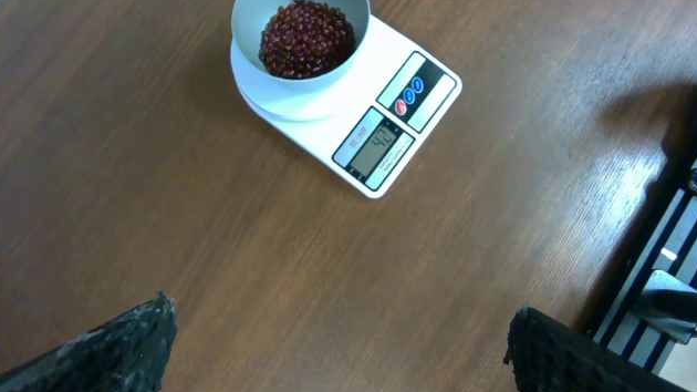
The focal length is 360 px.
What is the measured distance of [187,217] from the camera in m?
0.37

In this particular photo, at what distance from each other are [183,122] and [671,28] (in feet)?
1.74

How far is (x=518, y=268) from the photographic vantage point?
0.35 m

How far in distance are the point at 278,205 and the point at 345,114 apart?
0.375ft

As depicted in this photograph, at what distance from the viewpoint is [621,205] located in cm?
35.0

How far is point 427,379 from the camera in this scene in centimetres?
33.5

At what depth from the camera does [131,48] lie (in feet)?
1.34

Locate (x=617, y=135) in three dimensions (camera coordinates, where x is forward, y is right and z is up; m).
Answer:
(0.361, 0.273, 0.061)

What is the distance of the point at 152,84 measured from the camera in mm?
400

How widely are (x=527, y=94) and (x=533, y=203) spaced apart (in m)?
0.11

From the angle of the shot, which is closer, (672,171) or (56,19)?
(672,171)

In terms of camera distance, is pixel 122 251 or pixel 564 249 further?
pixel 122 251

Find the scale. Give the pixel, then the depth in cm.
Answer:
[429,73], 36.3 cm

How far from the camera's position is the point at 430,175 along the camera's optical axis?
365 millimetres

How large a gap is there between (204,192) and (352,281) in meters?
0.18

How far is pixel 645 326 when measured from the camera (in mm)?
315

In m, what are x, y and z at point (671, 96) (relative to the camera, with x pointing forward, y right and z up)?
(0.364, 0.330, 0.101)

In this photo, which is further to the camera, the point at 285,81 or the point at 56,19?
the point at 56,19
